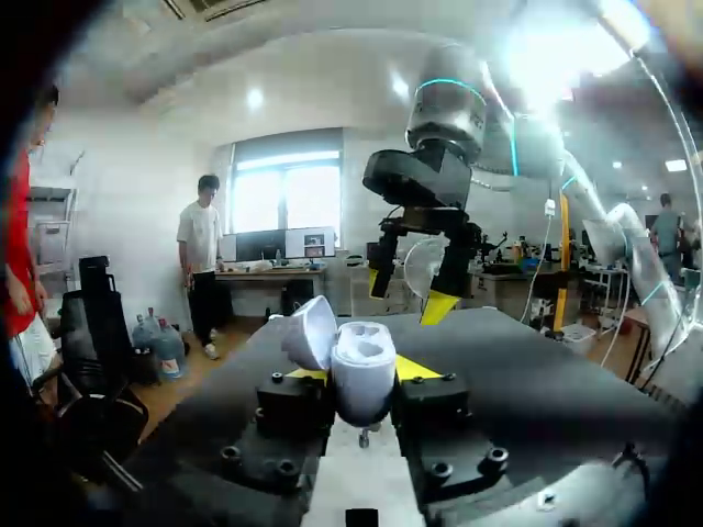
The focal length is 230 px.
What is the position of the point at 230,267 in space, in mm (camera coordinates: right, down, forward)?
(-1525, -15, 2369)

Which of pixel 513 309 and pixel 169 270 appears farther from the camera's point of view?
pixel 169 270

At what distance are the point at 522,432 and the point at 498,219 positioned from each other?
308.6 centimetres

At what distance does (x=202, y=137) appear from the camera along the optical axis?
221.6 cm

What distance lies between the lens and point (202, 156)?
93.85 inches

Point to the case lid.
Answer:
(310, 333)

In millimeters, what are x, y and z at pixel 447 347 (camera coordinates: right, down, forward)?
(171, 157, 420)

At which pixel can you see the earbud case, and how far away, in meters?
(363,374), 0.077 meters

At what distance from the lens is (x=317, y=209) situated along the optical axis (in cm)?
287.6

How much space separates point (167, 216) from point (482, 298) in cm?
315.4

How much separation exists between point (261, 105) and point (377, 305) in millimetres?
2584

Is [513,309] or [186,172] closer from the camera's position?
[513,309]

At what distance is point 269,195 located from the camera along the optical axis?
112.49 inches

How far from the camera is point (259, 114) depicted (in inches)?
82.93

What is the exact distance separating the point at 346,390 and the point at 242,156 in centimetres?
358.4

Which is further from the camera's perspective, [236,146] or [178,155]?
[236,146]

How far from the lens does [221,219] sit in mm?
2764

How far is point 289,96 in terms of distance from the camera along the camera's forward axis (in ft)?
6.169

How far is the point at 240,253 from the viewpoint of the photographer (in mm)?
2445
